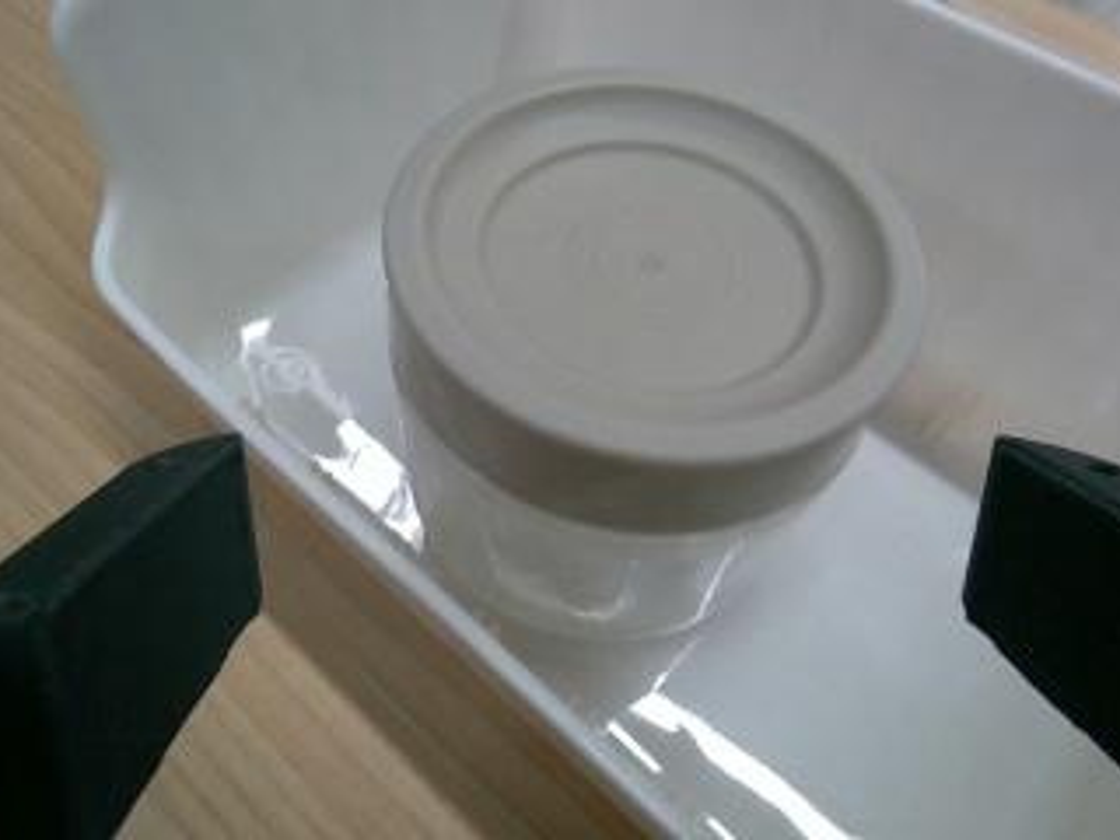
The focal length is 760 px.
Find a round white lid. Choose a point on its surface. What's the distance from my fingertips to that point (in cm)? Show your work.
Where the fingertips would meet: pixel (601, 463), depth ≈ 11.2 cm
Round white lid: pixel (652, 250), depth ≈ 11.5 cm
Ahead = object depth - fingertip depth = 11.5 - 11.2 = 0.3 cm
Right of the fingertips ≈ 0.8 cm
Down from the fingertips ≈ -3.2 cm
Straight-line distance = √(ahead² + right² + down²) = √(0.3² + 0.8² + (-3.2)²) = 3.3 cm
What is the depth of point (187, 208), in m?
0.174
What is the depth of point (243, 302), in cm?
20.2
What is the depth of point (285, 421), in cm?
19.3
